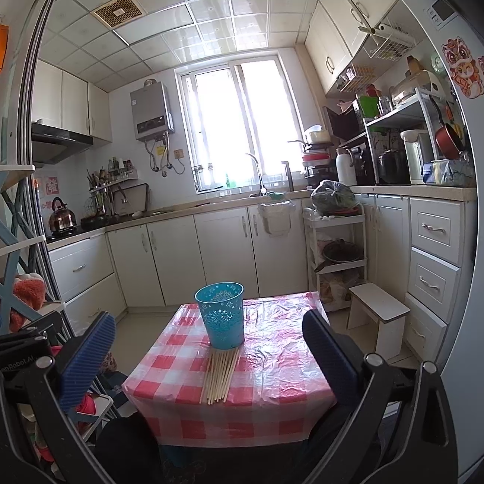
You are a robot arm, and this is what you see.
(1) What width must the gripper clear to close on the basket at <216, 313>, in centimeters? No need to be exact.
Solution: approximately 11 centimeters
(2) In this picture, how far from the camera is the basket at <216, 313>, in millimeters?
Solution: approximately 561 millimeters
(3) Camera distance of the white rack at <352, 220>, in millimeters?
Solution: approximately 1141 millimeters
